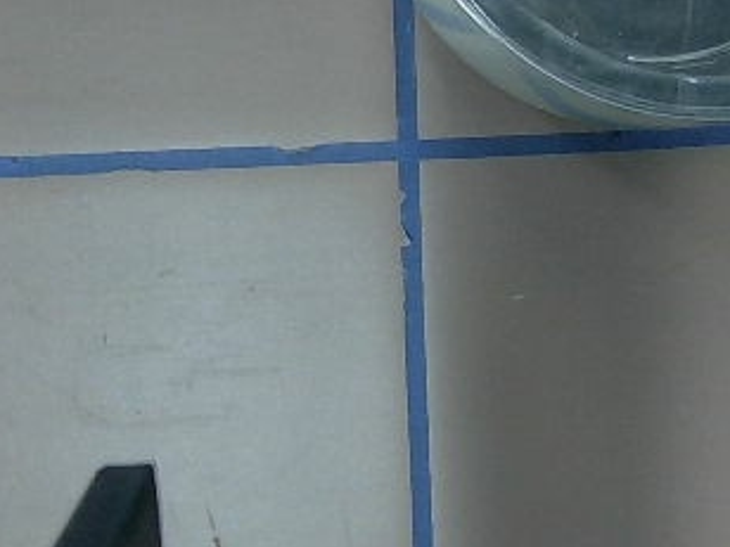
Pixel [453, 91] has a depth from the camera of 51.9 cm.
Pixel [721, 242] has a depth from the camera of 52.5 cm.
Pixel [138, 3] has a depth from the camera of 51.8 cm.
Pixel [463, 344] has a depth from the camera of 53.7 cm.
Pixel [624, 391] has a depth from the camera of 53.8 cm.
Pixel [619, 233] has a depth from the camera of 52.6 cm.
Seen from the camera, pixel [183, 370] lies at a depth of 54.5 cm.
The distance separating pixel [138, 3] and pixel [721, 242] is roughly 29.8 cm.
